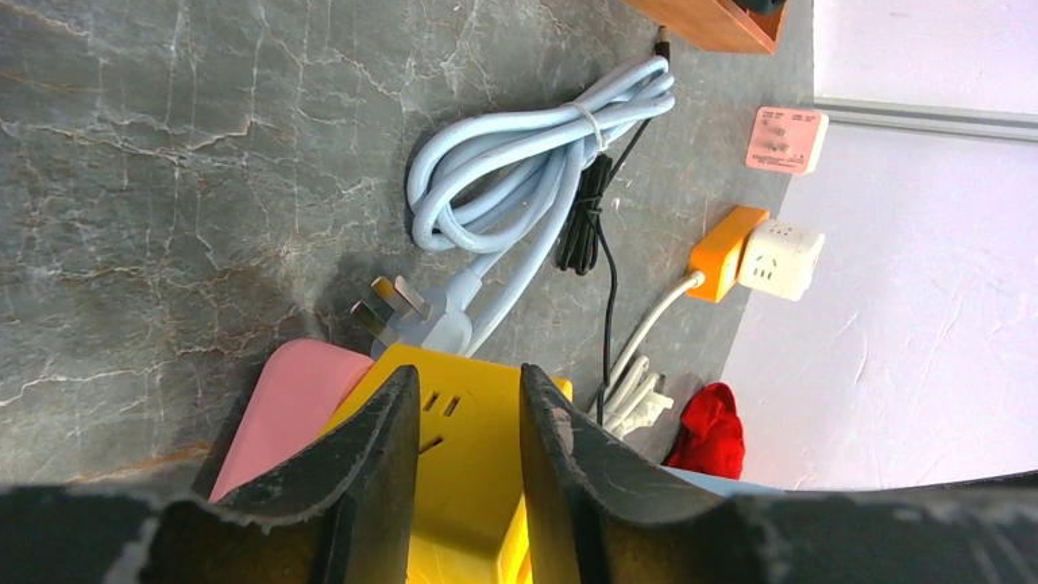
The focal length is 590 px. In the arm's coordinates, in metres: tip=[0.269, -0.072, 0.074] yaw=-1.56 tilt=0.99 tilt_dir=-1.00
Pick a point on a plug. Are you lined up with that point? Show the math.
Plug: pixel (428, 324)
Going straight down, the gripper lands at: (300, 306)
Gap right in the picture ≈ 0.031 m
Gap up in the picture ≈ -0.011 m
Picture right, in the arm's axes = (cos(yaw), sin(yaw)) = (cos(-1.56), sin(-1.56)) = (0.011, -1.000)
Picture up, in the arm's axes = (-sin(yaw), cos(yaw)) = (1.000, 0.011)
Move = gap right × picture right + gap up × picture up = 0.031 × (0.011, -1.000) + (-0.011) × (1.000, 0.011) = (-0.011, -0.031) m
New position = tip + move = (0.269, -0.072) + (-0.011, -0.031) = (0.258, -0.103) m
Length of the move = √((-0.011)² + (-0.031)²) = 0.033 m
Lined up (within 0.02 m)? 0.033 ≥ 0.02, so no
